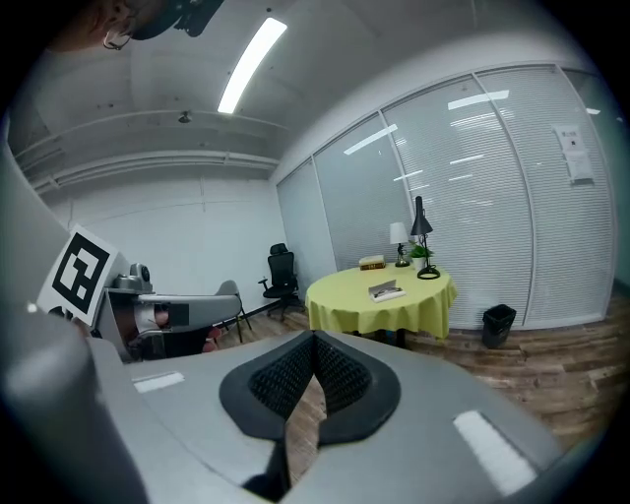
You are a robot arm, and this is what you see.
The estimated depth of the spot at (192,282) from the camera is 1.93 meters.
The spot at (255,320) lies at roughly 2.31 meters from the camera.
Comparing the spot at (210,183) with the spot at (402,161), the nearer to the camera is the spot at (402,161).
